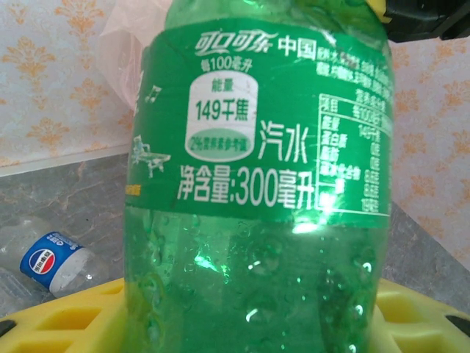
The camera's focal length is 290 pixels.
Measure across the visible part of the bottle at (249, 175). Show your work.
True size ≈ 6.0 cm
Opposite edges: (128, 175), (390, 177)
Apparent size = sqrt((390 - 128)^2 + (177 - 175)^2) = 262 px
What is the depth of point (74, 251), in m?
0.330
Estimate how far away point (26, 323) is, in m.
0.061
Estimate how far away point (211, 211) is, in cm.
5.6
